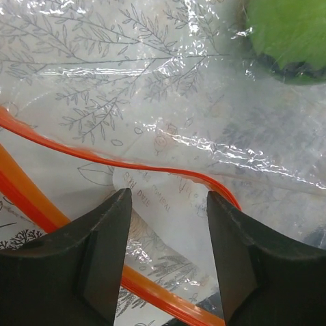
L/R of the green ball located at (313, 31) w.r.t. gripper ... right
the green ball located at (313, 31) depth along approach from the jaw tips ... 6.7 centimetres
